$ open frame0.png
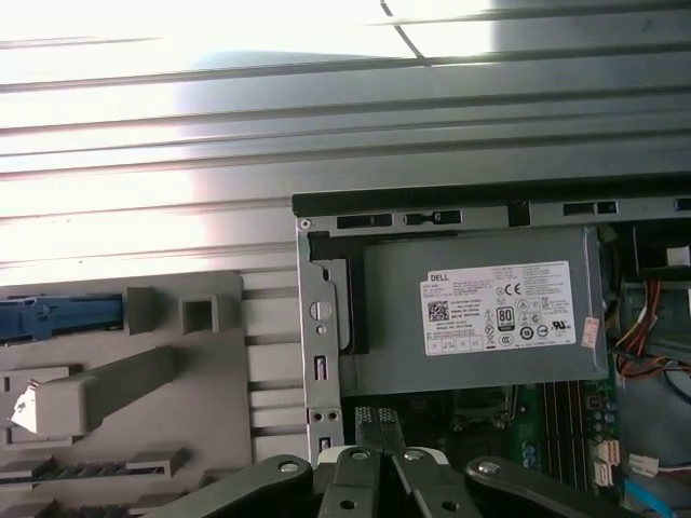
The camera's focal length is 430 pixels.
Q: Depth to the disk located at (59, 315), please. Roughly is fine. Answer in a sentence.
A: From the viewpoint of this photo, the disk located at (59, 315) is 258 millimeters away.
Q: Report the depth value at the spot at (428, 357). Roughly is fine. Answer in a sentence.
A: The photo places the spot at (428, 357) at a depth of 215 millimeters.
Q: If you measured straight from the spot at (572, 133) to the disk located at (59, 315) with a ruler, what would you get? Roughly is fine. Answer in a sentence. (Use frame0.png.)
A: Taking depth into account, the spot at (572, 133) and the disk located at (59, 315) are 426 millimeters apart.
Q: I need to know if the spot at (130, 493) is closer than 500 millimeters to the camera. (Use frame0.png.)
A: yep
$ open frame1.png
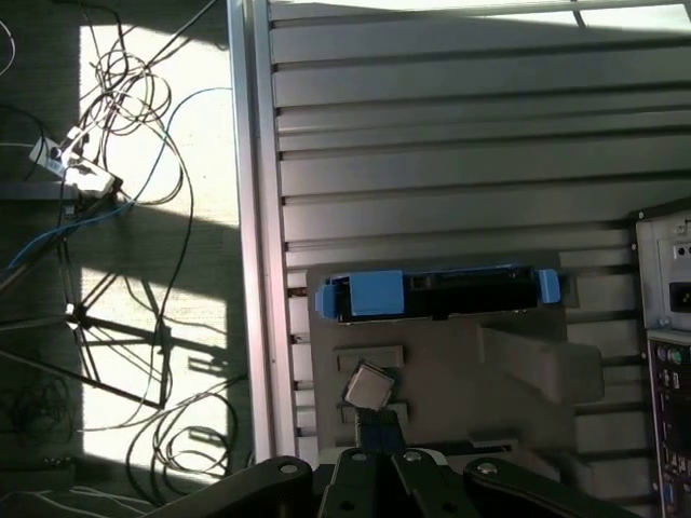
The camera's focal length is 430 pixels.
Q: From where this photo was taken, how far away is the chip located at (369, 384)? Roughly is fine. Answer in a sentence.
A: The estimated depth of the chip located at (369, 384) from the camera is 345 millimeters.
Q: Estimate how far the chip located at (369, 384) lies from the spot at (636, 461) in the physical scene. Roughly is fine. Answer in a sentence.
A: The distance separating the spot at (636, 461) and the chip located at (369, 384) is roughly 243 millimeters.
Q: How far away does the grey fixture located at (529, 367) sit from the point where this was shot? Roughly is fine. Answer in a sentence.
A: Along the camera's viewing axis, the grey fixture located at (529, 367) is 251 millimeters out.
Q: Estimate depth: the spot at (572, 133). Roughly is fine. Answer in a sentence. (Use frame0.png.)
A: From the lens, the spot at (572, 133) is about 382 millimeters away.
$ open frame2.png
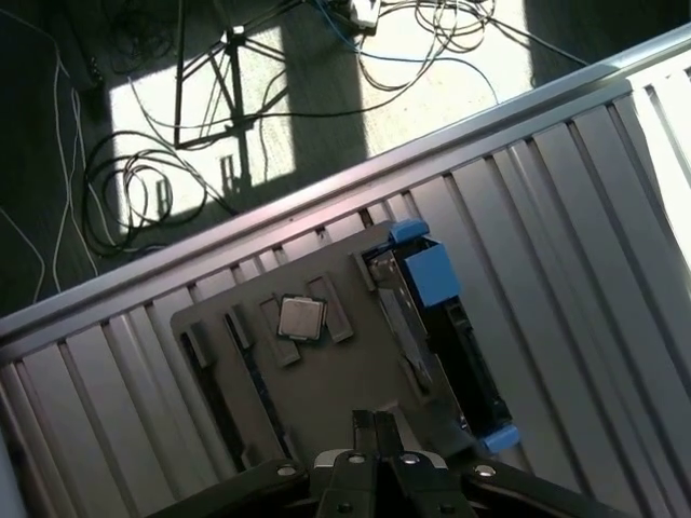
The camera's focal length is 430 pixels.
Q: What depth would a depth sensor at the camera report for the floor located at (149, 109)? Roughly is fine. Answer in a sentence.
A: The camera is separated from the floor located at (149, 109) by 1203 millimeters.
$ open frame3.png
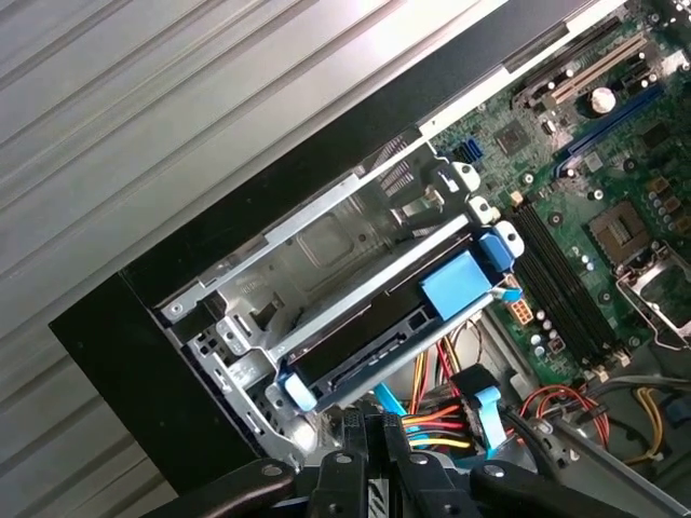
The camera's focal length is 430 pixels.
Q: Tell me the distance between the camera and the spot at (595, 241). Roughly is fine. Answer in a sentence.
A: Measured from the camera, the spot at (595, 241) is 334 millimeters away.
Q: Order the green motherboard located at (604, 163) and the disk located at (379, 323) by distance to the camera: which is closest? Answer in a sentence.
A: Of the green motherboard located at (604, 163) and the disk located at (379, 323), nearest the camera position is the disk.
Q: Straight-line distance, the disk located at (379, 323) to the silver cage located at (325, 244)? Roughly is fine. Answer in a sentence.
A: The Euclidean distance from the disk located at (379, 323) to the silver cage located at (325, 244) measures 156 millimeters.
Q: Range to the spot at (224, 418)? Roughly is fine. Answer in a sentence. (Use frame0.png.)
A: The estimated depth of the spot at (224, 418) from the camera is 364 millimeters.
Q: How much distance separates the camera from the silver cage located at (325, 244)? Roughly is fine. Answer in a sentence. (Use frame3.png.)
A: From the lens, the silver cage located at (325, 244) is about 337 millimeters away.
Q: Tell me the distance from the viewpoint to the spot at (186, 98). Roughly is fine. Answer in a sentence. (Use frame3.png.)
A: The spot at (186, 98) is at a depth of 331 millimeters.
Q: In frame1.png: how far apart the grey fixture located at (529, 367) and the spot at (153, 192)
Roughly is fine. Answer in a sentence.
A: As the crow flies, the grey fixture located at (529, 367) to the spot at (153, 192) is 1190 millimeters.
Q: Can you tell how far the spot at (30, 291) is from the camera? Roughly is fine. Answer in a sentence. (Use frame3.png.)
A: Along the camera's viewing axis, the spot at (30, 291) is 331 millimeters out.
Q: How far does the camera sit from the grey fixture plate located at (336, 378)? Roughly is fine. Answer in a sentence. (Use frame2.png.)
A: Relative to the camera, the grey fixture plate located at (336, 378) sits at a depth of 352 millimeters.
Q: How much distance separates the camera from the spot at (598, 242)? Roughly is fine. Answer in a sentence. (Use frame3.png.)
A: From the lens, the spot at (598, 242) is about 332 millimeters away.
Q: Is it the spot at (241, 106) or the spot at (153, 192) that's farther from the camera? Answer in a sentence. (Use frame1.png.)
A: For the spot at (241, 106) versus the spot at (153, 192), the deeper object is the spot at (153, 192).
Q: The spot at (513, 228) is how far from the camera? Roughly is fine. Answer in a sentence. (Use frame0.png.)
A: Seen from the camera, the spot at (513, 228) lies at a depth of 210 millimeters.
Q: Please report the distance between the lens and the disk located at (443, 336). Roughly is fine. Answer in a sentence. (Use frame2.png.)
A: The camera sees the disk located at (443, 336) at a depth of 209 millimeters.
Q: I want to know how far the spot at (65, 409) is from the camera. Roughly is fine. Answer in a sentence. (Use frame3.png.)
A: Relative to the camera, the spot at (65, 409) sits at a depth of 334 millimeters.
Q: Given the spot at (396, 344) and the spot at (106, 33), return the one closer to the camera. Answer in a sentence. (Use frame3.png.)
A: Between the spot at (106, 33) and the spot at (396, 344), the nearer to the camera turns out to be the spot at (396, 344).
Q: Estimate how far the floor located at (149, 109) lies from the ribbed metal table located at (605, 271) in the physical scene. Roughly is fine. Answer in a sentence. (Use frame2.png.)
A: The estimated distance from the floor located at (149, 109) to the ribbed metal table located at (605, 271) is 1228 millimeters.
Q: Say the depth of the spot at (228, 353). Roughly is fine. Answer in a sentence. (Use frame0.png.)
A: In camera coordinates, the spot at (228, 353) has a depth of 366 millimeters.
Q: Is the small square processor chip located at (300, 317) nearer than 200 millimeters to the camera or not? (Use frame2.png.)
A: nope
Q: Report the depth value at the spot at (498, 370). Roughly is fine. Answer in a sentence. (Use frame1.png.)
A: The estimated depth of the spot at (498, 370) from the camera is 360 millimeters.
